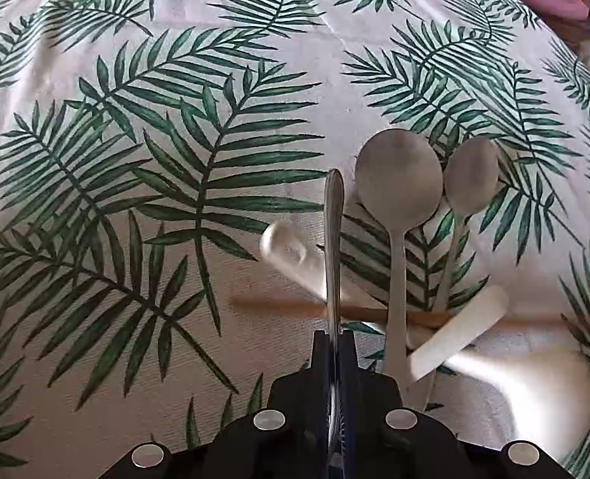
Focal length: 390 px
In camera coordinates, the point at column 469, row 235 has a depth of 177 mm.
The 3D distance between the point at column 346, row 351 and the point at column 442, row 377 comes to 61 mm.
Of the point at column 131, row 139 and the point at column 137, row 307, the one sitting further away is the point at column 131, row 139.
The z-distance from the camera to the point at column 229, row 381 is 133 mm.
